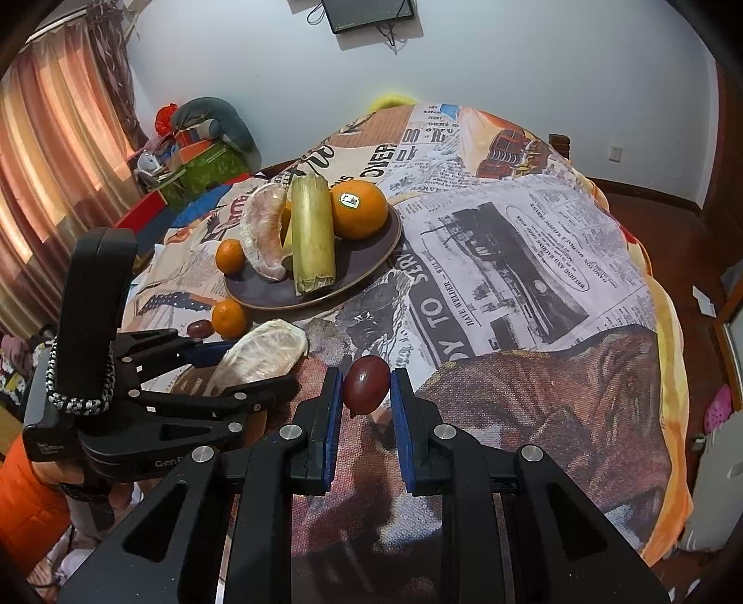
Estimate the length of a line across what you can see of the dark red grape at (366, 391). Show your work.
Actual size ≈ 2.6 cm
Edges: (366, 355), (366, 415)
Size in the image = 415 − 355 = 60 px
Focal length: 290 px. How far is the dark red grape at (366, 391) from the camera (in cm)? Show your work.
Distance = focal length × actual size ÷ size in the image = 290 × 2.6 ÷ 60 = 12.6 cm
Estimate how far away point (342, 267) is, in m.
0.269
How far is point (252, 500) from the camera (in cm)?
5.2
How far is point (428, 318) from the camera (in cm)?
20.2
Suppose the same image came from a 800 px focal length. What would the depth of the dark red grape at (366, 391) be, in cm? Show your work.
Distance = focal length × actual size ÷ size in the image = 800 × 2.6 ÷ 60 = 34.7 cm
